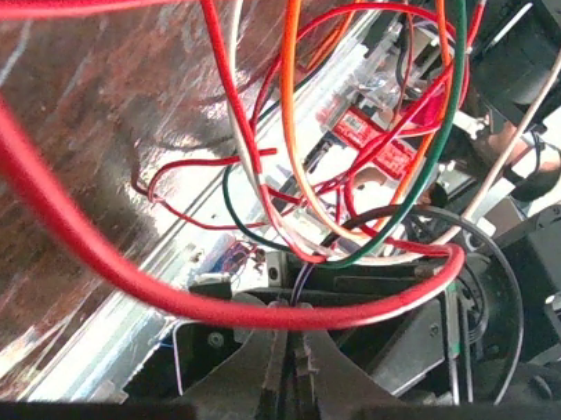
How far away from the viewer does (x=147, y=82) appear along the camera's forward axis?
3.66 inches

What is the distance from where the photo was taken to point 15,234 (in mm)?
86

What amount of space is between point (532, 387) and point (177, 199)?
20.0 centimetres

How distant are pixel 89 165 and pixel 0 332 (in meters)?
0.046

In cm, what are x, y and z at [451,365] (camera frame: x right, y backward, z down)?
(5.9, -18.1, 5.3)

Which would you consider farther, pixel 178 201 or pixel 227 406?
pixel 178 201

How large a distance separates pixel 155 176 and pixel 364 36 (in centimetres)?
27.5

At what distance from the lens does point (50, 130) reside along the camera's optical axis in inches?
2.89

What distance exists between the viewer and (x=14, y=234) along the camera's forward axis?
86 mm

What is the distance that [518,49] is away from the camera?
0.404 m

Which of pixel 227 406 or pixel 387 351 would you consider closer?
pixel 227 406

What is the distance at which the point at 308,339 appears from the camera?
0.366 feet

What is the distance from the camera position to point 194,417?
3.4 cm

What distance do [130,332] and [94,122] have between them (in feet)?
0.761

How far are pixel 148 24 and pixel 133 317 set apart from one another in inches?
8.61

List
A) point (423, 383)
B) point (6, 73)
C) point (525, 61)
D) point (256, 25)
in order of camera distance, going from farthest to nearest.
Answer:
point (525, 61), point (423, 383), point (256, 25), point (6, 73)

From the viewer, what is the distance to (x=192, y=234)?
26.7 centimetres

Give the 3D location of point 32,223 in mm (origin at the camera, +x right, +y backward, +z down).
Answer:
(-41, -89, 2)

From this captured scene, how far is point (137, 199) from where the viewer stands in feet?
0.466

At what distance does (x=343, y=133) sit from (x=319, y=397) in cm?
83.3

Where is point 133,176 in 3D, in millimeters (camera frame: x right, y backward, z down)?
(-33, -123, -7)

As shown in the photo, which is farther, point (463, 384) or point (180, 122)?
point (463, 384)

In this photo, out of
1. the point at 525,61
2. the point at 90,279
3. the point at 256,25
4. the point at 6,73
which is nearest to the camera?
the point at 6,73
